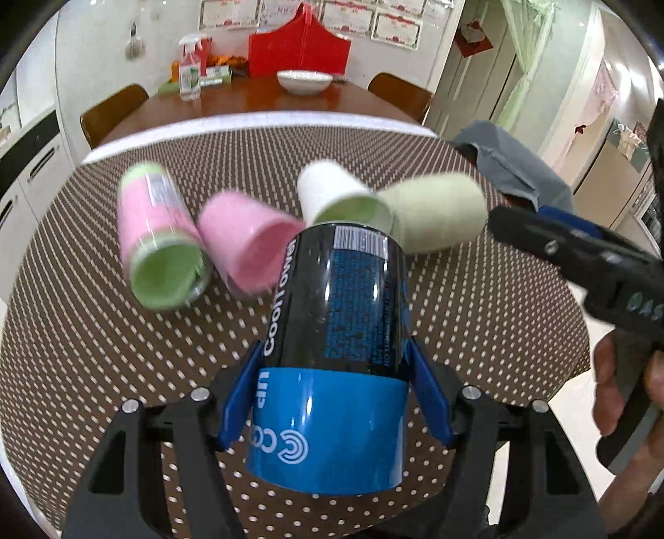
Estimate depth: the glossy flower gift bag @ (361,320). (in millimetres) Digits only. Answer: No glossy flower gift bag in view.
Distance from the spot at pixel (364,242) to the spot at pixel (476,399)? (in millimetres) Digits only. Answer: 77
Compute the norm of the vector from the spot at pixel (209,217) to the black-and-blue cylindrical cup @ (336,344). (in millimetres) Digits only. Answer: 143
